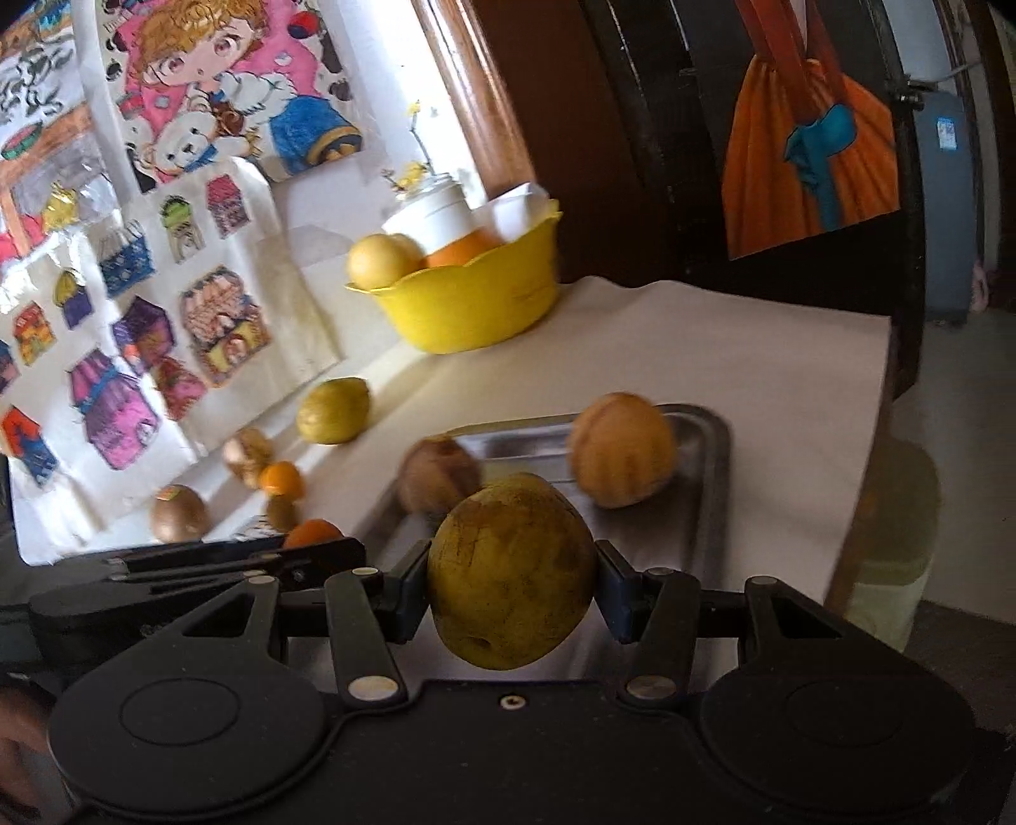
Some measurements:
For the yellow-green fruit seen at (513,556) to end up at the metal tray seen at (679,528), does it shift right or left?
Right.
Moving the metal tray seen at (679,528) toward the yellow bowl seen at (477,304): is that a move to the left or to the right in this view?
Left.
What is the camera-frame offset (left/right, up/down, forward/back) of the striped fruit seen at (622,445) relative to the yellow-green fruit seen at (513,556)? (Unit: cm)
Right: 4.6 cm / up: 2.5 cm / forward: 8.6 cm.
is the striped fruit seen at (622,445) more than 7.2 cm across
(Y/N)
N.
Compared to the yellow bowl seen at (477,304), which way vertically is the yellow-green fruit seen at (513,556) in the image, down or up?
Down.
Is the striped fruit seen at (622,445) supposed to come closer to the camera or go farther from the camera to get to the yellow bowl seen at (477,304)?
Farther.
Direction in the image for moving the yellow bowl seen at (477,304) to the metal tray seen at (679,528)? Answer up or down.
Down.
